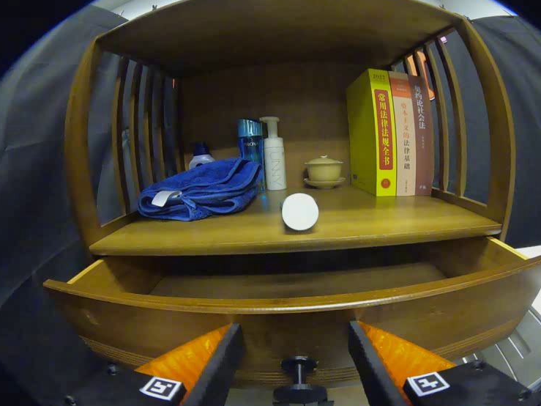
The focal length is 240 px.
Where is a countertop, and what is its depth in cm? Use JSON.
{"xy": [406, 223], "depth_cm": 26.7}
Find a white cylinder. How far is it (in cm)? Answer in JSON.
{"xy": [300, 211], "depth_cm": 24.3}
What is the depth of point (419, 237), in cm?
23.6
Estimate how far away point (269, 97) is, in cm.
49.7
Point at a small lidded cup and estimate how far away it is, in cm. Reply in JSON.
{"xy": [323, 170], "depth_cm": 48.4}
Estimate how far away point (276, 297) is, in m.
0.34
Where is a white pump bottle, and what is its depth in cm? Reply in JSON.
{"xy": [274, 155], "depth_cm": 50.5}
